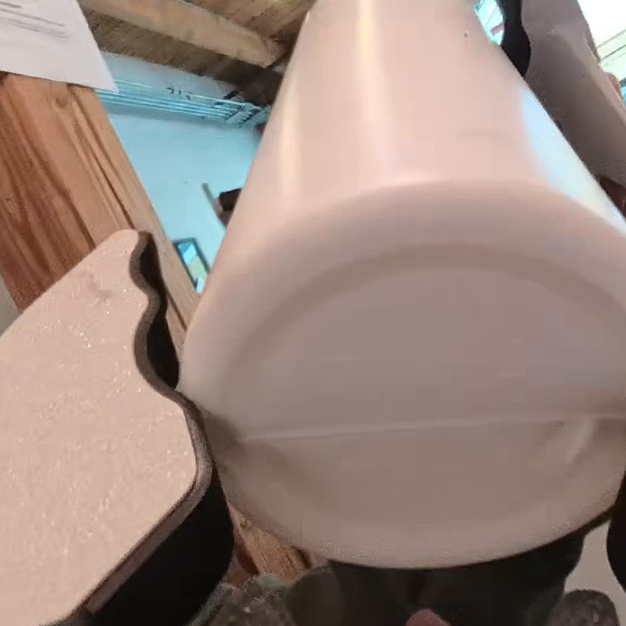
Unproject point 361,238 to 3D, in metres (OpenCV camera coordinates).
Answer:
(0.006, -0.009, 0.073)

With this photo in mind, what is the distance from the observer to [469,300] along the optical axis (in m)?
0.075

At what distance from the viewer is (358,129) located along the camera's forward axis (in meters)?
0.089

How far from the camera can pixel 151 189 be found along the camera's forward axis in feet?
14.286

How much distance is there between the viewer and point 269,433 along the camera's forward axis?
0.090m

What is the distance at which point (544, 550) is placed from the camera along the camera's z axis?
0.930 ft

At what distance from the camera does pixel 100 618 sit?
0.068m

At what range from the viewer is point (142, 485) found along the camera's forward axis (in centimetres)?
7.8

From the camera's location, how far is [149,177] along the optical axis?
4391 millimetres

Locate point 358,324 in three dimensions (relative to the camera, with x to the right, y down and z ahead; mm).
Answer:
(6, 1, 79)

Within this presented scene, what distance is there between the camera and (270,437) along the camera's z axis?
91 mm

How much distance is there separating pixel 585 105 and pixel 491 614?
23.9cm

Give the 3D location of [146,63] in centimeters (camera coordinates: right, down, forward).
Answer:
(-118.6, -191.6, 490.0)
